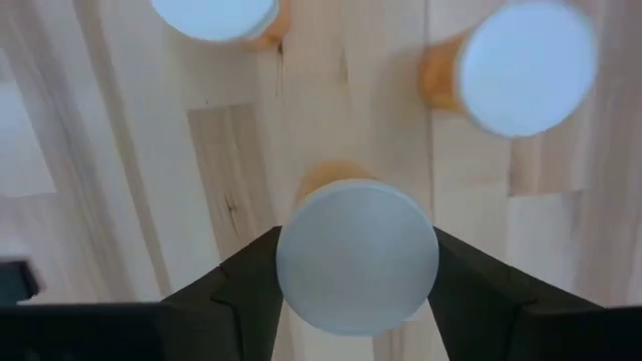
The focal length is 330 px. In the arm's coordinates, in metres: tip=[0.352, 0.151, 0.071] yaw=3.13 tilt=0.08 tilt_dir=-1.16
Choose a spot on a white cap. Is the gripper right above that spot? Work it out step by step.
White cap: pixel (357, 249)
Where the gripper would land: (354, 237)
Error right in the image ≈ -0.001 m
Error up in the image ≈ 0.008 m, ignoring height (the point only appears below the landing spot because of the viewpoint)
Image right, in the arm's axes = (cos(yaw), sin(yaw)) = (cos(3.13), sin(3.13)) = (-1.000, 0.012)
Image up, in the arm's axes = (-sin(yaw), cos(yaw)) = (-0.012, -1.000)
Move = error right × image right + error up × image up = -0.001 × (-1.000, 0.012) + 0.008 × (-0.012, -1.000) = (0.001, -0.008) m
New position = tip + move = (0.352, 0.151) + (0.001, -0.008) = (0.353, 0.143) m
Distance to move = √(0.001² + (-0.008)²) = 0.008 m
Lined up (within 0.02 m)? 0.008 < 0.02, so yes
